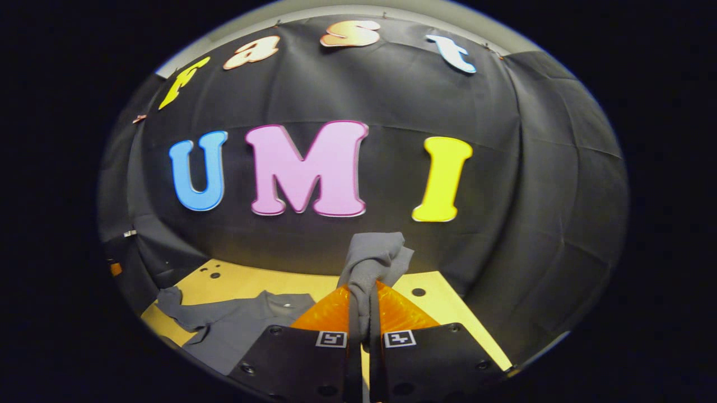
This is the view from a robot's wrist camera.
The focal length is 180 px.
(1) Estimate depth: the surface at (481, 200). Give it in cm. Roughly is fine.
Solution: 55 cm.
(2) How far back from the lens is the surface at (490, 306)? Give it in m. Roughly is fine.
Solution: 0.48 m.
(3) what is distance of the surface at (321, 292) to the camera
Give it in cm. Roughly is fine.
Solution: 56 cm.
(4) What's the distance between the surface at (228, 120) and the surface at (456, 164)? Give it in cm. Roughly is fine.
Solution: 75 cm.
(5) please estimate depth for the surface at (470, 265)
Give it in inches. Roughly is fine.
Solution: 25 in.
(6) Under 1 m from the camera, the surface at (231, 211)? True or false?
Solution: True.
